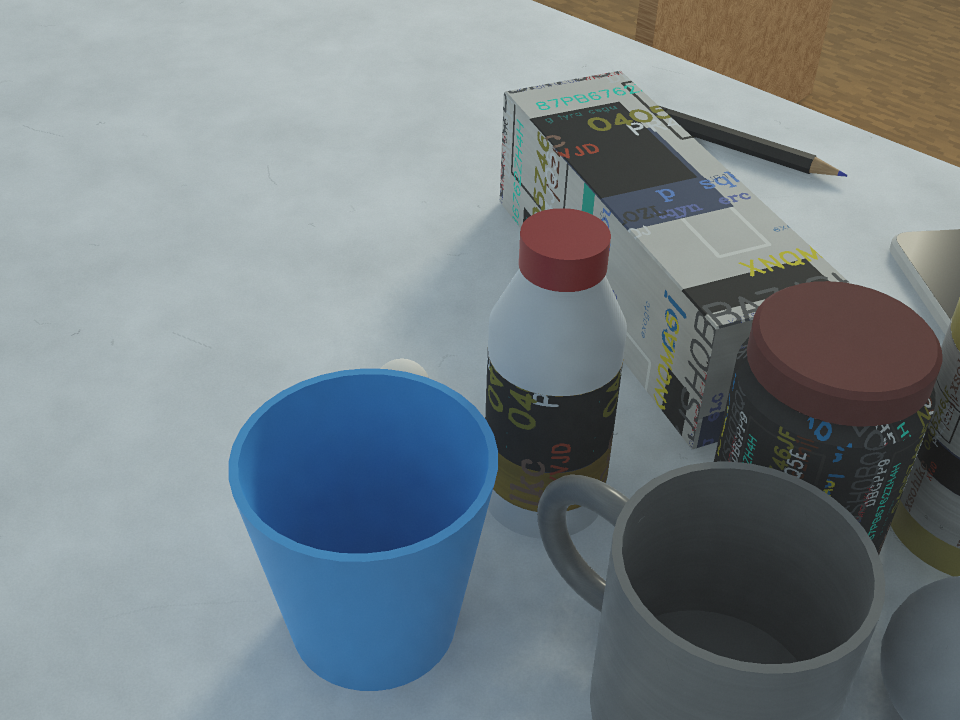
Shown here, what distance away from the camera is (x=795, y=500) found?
369 millimetres

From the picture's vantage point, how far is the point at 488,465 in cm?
36.0

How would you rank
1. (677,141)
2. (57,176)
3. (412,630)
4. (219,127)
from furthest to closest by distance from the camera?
(219,127) → (57,176) → (677,141) → (412,630)

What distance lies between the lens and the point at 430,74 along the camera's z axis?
2.411 feet

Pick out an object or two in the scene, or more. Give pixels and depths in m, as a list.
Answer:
- mug (721, 593): 0.410 m
- jar (835, 395): 0.366 m

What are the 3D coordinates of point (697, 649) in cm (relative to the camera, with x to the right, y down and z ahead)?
(5.9, 7.9, 31.8)

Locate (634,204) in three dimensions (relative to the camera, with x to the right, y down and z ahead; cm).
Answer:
(6.7, -6.8, 50.5)

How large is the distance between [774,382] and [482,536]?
13.2 centimetres

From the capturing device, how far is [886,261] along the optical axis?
1.941ft

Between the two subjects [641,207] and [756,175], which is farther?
[756,175]

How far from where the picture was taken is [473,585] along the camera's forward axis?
429 millimetres

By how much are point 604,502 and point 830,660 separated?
86mm

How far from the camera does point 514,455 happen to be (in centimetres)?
42.3

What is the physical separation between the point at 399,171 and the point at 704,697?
39.3cm

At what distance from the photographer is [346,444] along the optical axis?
1.328 ft

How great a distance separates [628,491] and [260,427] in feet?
0.533

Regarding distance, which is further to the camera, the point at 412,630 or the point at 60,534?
the point at 60,534

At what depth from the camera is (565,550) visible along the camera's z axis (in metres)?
0.403
